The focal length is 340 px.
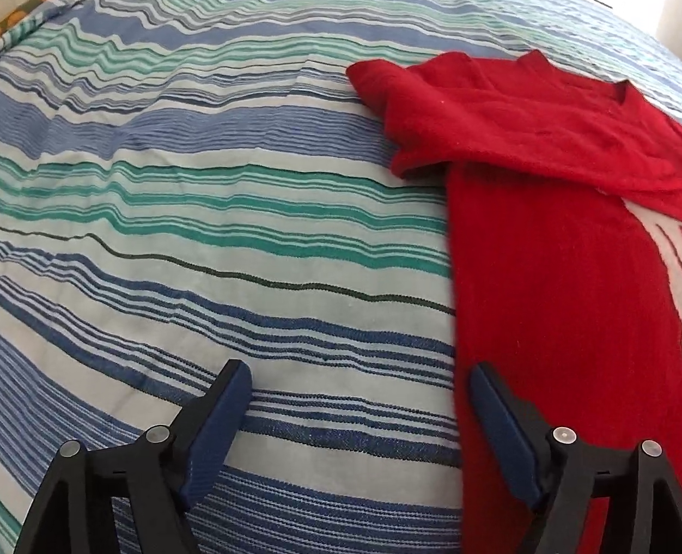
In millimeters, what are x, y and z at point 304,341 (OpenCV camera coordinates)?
(-13, 23, 120)

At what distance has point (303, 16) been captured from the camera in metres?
0.330

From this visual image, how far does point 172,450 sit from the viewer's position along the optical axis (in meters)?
0.066

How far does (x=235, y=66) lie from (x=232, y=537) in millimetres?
334

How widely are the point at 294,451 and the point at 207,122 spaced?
0.214m

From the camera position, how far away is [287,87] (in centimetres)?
22.6

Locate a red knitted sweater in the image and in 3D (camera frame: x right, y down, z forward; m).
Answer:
[552, 272], at (0.089, -0.002, 0.122)

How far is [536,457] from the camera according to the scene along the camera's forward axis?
61mm

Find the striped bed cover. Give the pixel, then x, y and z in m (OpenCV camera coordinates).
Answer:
(198, 190), at (-0.079, -0.048, 0.169)

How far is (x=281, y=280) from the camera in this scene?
0.135m

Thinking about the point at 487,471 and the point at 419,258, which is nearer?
the point at 487,471

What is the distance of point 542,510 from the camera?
4.9 cm

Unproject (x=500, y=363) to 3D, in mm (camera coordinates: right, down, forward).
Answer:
(57, 31, 107)

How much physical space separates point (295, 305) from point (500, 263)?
0.084 m

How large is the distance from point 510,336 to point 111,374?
15.8 centimetres

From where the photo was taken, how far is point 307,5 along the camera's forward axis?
0.361 meters

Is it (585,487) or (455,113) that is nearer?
(585,487)

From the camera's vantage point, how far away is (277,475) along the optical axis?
92 mm

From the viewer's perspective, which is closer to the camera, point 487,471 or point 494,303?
point 487,471
